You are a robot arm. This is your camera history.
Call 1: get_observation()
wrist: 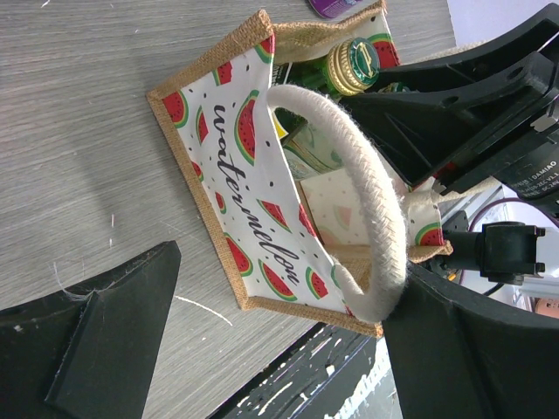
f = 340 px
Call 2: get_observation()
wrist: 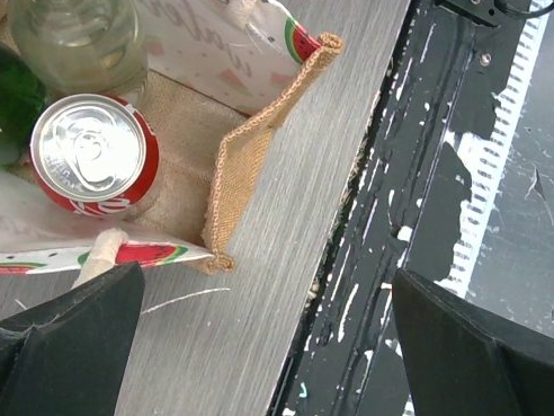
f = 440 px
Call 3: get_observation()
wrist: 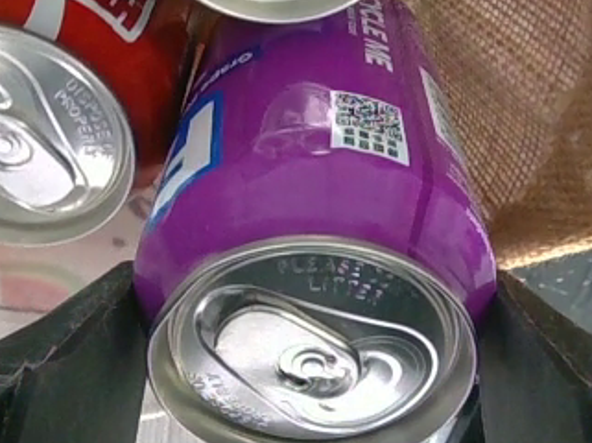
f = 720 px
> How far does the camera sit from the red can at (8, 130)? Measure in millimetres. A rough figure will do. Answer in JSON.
{"result_mm": 146}
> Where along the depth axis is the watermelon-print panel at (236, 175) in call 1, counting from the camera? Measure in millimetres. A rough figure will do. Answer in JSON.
{"result_mm": 247}
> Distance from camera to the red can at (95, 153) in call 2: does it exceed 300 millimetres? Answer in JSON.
{"result": false}
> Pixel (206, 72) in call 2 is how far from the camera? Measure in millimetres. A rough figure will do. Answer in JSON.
{"result_mm": 313}
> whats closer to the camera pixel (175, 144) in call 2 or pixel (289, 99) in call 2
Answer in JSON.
{"result": "pixel (289, 99) in call 2"}
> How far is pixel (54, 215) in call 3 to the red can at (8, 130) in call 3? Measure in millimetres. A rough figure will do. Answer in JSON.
{"result_mm": 23}
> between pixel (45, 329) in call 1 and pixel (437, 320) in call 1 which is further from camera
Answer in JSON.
{"result": "pixel (437, 320) in call 1"}
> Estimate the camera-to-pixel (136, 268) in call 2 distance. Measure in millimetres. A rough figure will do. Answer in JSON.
{"result_mm": 144}
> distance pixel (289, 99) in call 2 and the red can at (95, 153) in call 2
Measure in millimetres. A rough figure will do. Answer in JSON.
{"result_mm": 99}
